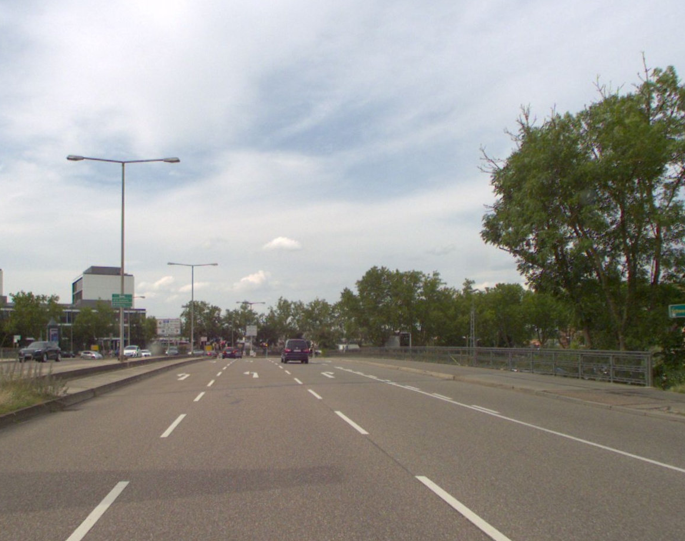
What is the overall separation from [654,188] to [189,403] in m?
17.6

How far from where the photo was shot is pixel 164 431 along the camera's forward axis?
935 cm

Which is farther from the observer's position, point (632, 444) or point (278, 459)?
point (632, 444)

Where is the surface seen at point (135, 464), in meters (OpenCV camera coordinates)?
(-2.67, 2.44, 6.75)

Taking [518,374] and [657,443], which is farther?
[518,374]

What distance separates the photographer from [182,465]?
6.72 meters

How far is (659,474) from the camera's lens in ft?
23.3

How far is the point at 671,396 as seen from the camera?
644 inches

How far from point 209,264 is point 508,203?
45723mm

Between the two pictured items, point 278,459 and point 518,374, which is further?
point 518,374

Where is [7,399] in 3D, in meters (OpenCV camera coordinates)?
(-6.83, 2.56, 10.43)

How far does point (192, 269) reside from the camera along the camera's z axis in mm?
62506

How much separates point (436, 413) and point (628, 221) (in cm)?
1107

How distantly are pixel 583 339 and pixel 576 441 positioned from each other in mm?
15364

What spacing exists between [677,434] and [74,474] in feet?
32.7

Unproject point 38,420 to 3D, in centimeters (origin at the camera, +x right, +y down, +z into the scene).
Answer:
(-628, 302, 1062)

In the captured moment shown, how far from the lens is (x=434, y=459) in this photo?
7.52m

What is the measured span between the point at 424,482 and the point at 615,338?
18028 millimetres

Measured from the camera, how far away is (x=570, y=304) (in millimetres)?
22488

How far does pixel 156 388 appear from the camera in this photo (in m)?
18.6

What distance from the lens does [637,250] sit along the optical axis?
67.6 ft

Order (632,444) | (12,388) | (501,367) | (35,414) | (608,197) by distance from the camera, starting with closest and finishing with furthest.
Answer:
1. (632,444)
2. (35,414)
3. (12,388)
4. (608,197)
5. (501,367)

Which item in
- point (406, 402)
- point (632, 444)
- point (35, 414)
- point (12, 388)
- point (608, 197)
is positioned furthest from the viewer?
point (608, 197)
